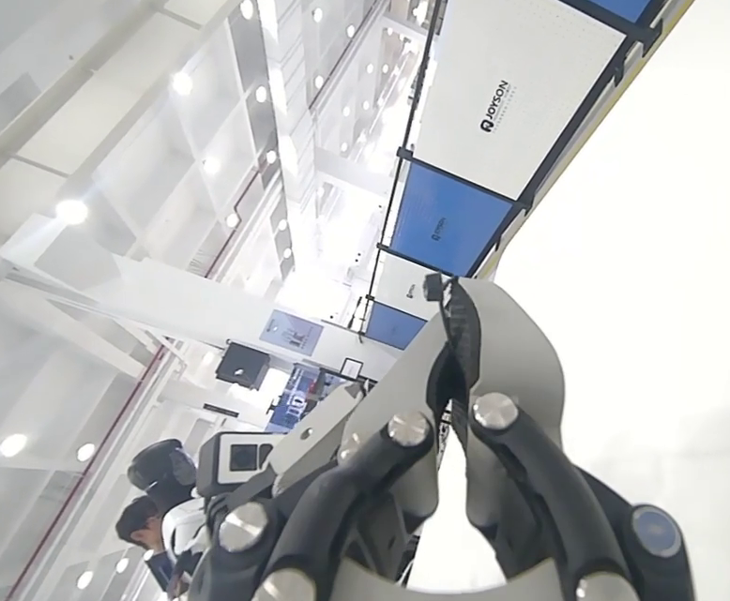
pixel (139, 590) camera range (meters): 5.717
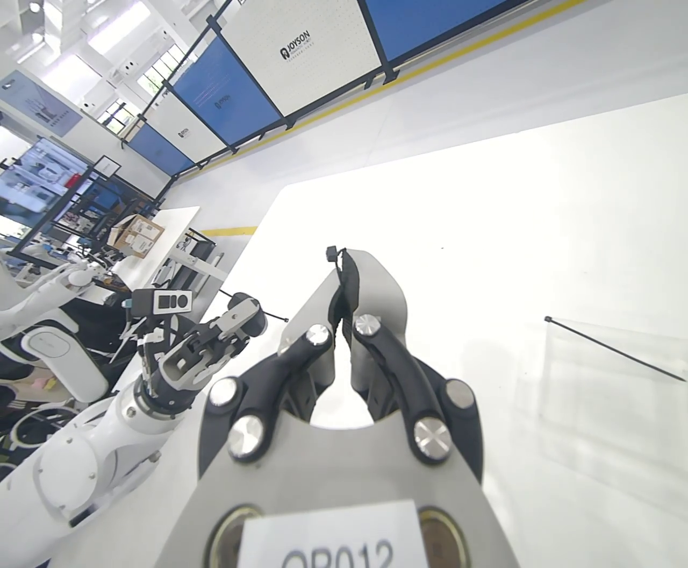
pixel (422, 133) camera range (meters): 1.531
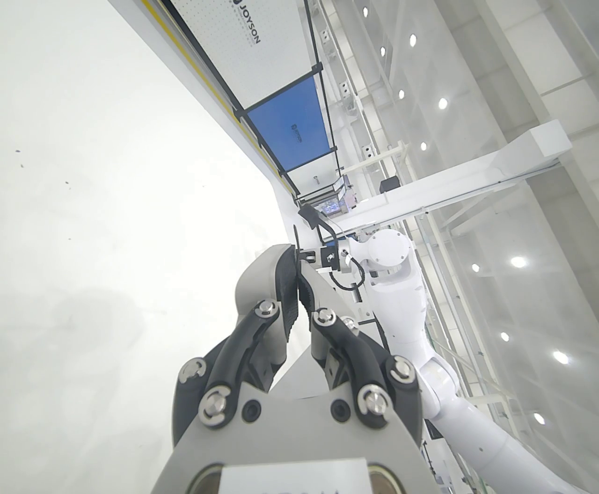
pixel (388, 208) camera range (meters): 3.007
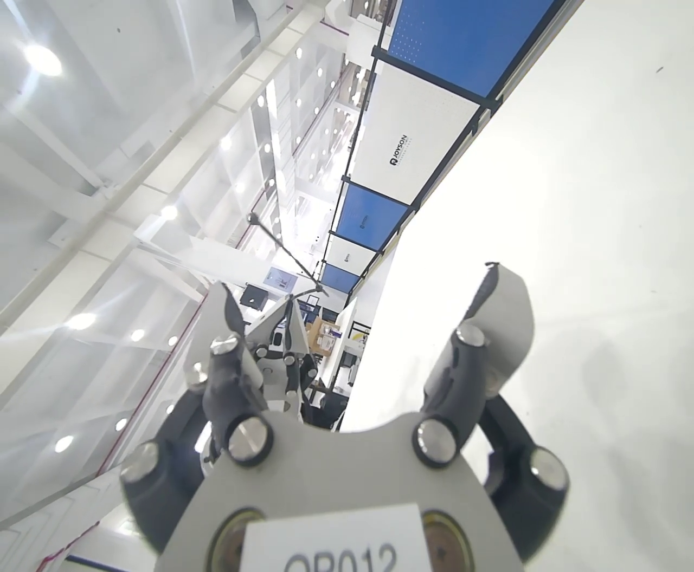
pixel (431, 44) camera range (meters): 1.568
